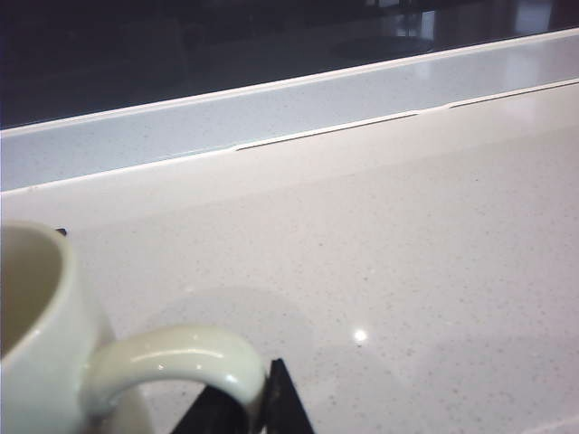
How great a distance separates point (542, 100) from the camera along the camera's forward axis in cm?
43.0

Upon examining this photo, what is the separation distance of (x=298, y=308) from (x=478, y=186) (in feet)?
0.547

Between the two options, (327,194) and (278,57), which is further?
(278,57)

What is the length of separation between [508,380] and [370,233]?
115 mm

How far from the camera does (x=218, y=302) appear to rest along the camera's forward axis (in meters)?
0.216

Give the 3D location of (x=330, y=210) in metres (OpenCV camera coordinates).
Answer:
(0.025, -0.004, 0.286)

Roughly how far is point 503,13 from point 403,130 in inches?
6.59

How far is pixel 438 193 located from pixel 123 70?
0.296 m

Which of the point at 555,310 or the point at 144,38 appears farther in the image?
the point at 144,38

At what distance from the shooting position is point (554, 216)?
24.9cm

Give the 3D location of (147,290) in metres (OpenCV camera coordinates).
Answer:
(-0.082, 0.042, 0.231)

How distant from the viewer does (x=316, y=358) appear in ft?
0.579

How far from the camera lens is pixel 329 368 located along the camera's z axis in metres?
0.171

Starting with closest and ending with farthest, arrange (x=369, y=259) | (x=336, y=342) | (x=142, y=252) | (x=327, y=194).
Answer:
(x=336, y=342) → (x=369, y=259) → (x=142, y=252) → (x=327, y=194)

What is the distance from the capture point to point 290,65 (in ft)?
1.333

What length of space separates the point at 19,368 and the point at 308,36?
38.7 centimetres

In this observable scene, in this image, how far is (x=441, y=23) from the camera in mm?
417

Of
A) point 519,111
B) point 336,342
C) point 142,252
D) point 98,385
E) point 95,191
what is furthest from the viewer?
point 519,111

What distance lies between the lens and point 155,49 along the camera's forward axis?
14.77 inches

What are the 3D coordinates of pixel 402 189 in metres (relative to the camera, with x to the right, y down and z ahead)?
(0.078, -0.019, 0.300)

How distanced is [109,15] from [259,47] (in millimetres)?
132

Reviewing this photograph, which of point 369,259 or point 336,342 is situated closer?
point 336,342

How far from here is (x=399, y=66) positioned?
16.00 inches
